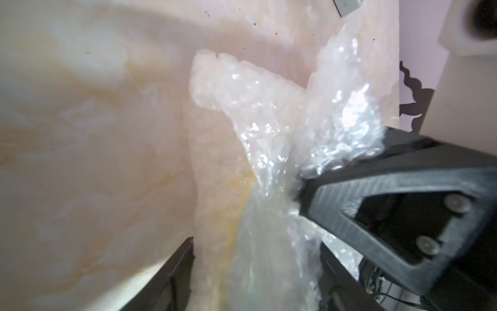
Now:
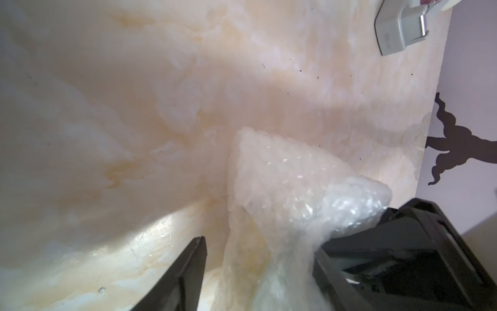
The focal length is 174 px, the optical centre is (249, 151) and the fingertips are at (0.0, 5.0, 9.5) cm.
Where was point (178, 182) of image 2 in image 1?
[112, 154]
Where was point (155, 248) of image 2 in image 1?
[90, 246]
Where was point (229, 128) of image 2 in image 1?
[175, 85]
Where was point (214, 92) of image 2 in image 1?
[145, 40]
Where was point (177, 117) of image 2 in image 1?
[95, 68]
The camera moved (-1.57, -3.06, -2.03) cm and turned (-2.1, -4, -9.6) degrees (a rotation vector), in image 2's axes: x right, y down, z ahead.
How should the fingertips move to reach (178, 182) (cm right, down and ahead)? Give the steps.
In image 1: (112, 154)
Lens distortion: small
With the camera's turn undone = (112, 154) rotated by (2.1, 4, 9.6) degrees = (132, 127)
Disparity in y = 127 - 182 = -55 px
Pixels from centre = 127 - 151 = -24 px
Depth = (focal length · move down - pixels from centre · move ahead) / disparity = (174 · (-3.06) - (-24) · (-2.03)) / (-55) = (-532.44 - 48.72) / (-55) = -581.16 / (-55) = 10.6 cm
Right of the camera = (x - centre x) · depth / focal length = (178 - 249) · 10.6 / 174 = -4.3 cm
Down from the camera = (y - centre y) · depth / focal length = (182 - 151) · 10.6 / 174 = 1.9 cm
From the fingertips = (right, down, depth) - fingertips = (-4.3, 1.9, 10.6) - (0.0, 5.0, 9.5) = (-4.3, -3.1, 1.1) cm
Between the fingers? no
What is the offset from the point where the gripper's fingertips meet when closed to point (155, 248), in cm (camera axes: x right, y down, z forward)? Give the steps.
In image 1: (90, 246)
Lens distortion: small
With the camera's turn undone = (90, 246) rotated by (2.1, 4, 9.6) degrees = (101, 208)
Disparity in x = 101 - 155 = -54 px
Pixels from centre = 101 - 249 = -148 px
Depth = (focal length · move right - pixels from centre · move ahead) / disparity = (174 · (-1.57) - (-148) · (-2.03)) / (-54) = (-273.18 - 300.44) / (-54) = -573.62 / (-54) = 10.6 cm
Right of the camera ≈ -5.7 cm
Down from the camera ≈ 5.5 cm
From the fingertips = (right, down, depth) - fingertips = (-5.7, 5.5, 10.6) - (0.0, 5.0, 9.5) = (-5.7, 0.5, 1.1) cm
Between the fingers? no
